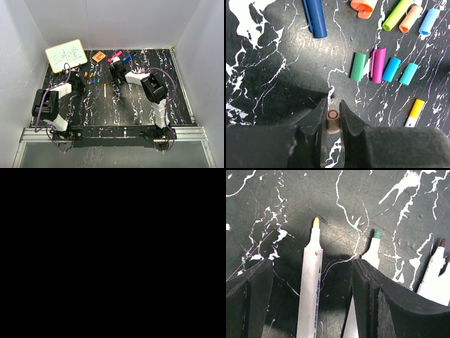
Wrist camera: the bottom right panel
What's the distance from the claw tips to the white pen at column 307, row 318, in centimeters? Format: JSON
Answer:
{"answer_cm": 3.9}
